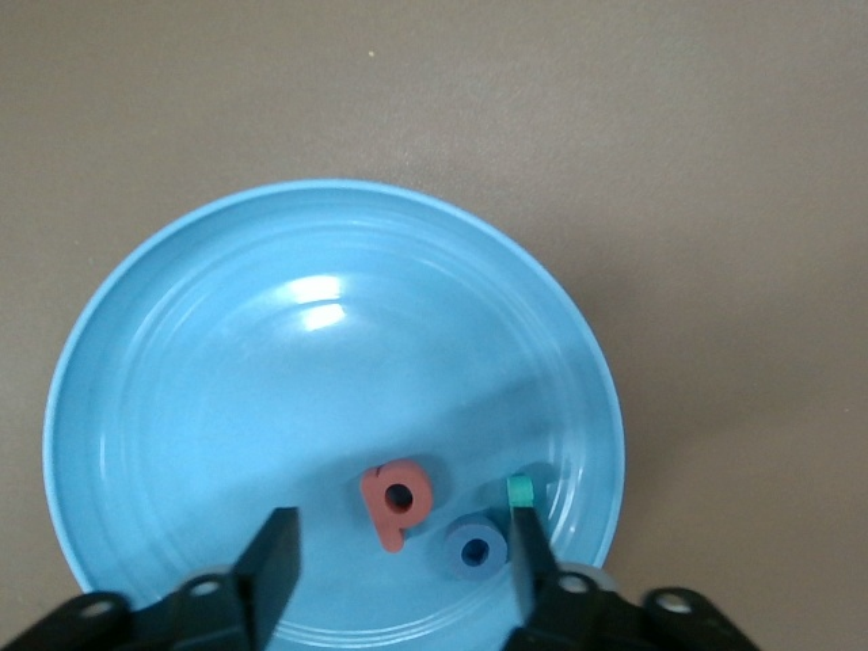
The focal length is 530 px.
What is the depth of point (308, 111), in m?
0.190
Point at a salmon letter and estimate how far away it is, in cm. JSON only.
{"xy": [396, 501], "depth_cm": 19.8}
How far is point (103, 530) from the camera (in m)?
0.188
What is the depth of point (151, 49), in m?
0.187
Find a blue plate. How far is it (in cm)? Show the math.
Position in the image: (164, 353)
Edge pixels: (45, 415), (620, 415)
Span in the image = 620 - 45 = 575 px
True span ≈ 19.2 cm
Depth = focal length · true span / span in the image = 530 · 19.2 / 575 = 17.7 cm
